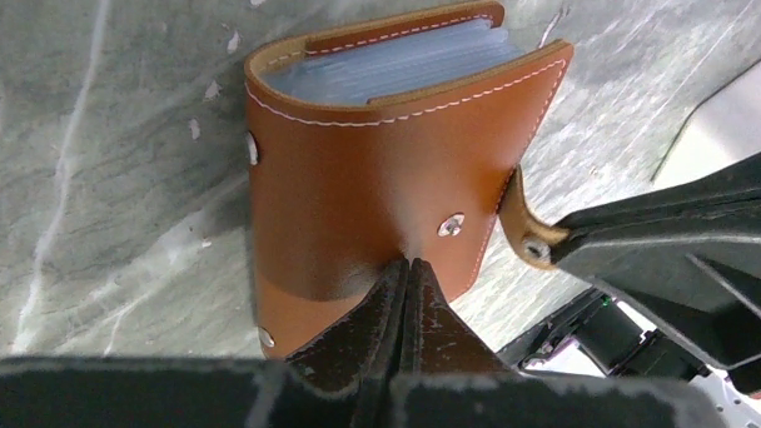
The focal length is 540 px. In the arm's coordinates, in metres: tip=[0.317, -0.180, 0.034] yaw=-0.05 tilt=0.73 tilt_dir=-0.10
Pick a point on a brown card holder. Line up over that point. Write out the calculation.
Brown card holder: at (381, 177)
Spot straight below the gripper: (350, 208)
Gap right in the picture ≈ -0.006 m (measured in the arm's xy plane; from this camera angle, the point appears right of the landing spot)
Gap up in the picture ≈ 0.045 m
Picture right, in the arm's axes = (cos(yaw), sin(yaw)) = (cos(-0.05), sin(-0.05)) = (0.999, -0.050)
Picture up, in the arm's axes = (-sin(yaw), cos(yaw)) = (0.050, 0.999)
Move = gap right × picture right + gap up × picture up = -0.006 × (0.999, -0.050) + 0.045 × (0.050, 0.999) = (-0.004, 0.045) m
New position = tip + move = (0.317, -0.180) + (-0.004, 0.045) = (0.313, -0.135) m
Length of the move = √((-0.004)² + 0.045²) = 0.045 m
Lined up before moving (within 0.02 m)? 0.045 ≥ 0.02, so no
